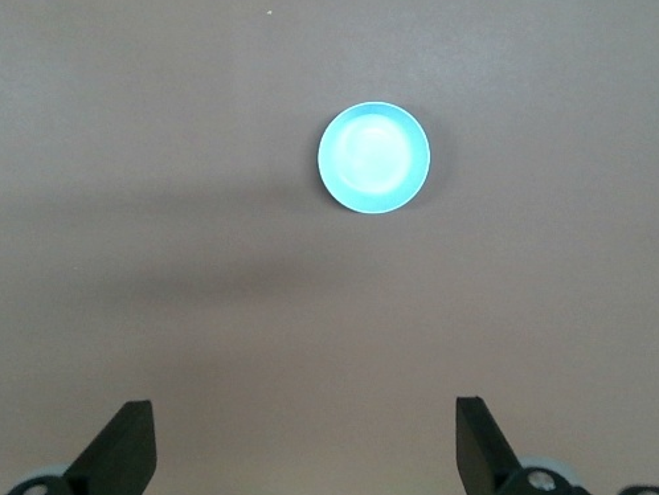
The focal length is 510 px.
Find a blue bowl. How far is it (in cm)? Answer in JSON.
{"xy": [373, 156], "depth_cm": 59.1}
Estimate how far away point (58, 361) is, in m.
0.65
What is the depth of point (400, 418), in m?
0.66
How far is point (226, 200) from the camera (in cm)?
60.7
